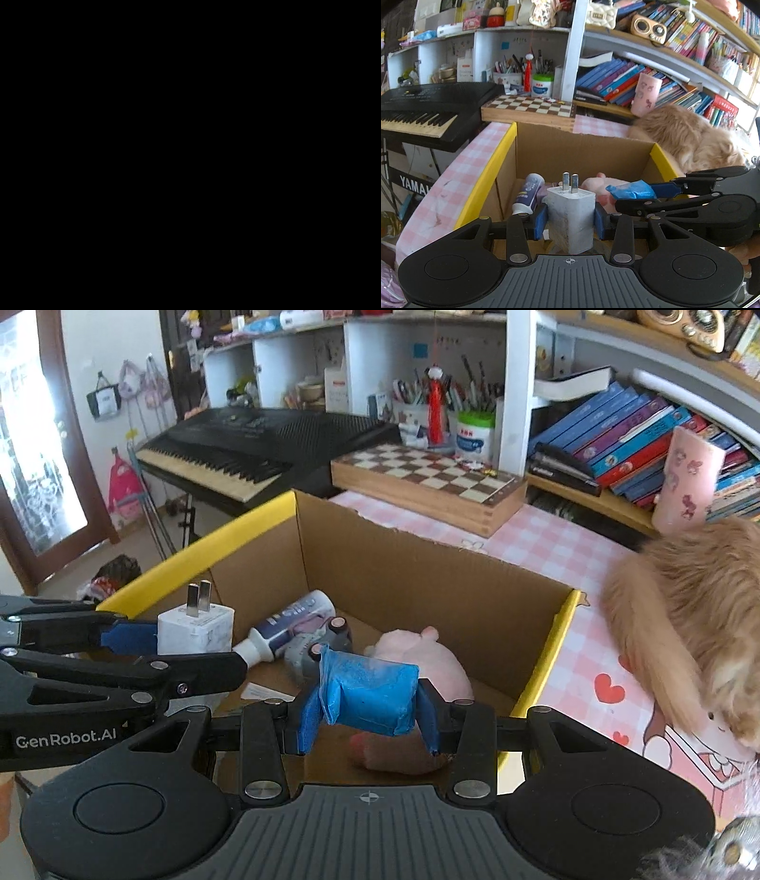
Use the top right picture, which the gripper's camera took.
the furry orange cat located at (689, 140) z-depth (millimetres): 425
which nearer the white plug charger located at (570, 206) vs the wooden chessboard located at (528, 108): white plug charger
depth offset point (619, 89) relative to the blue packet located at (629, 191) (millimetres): 445
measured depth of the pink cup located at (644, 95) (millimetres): 556
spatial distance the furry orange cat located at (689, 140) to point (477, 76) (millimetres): 833
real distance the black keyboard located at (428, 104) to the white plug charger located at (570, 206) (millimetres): 686
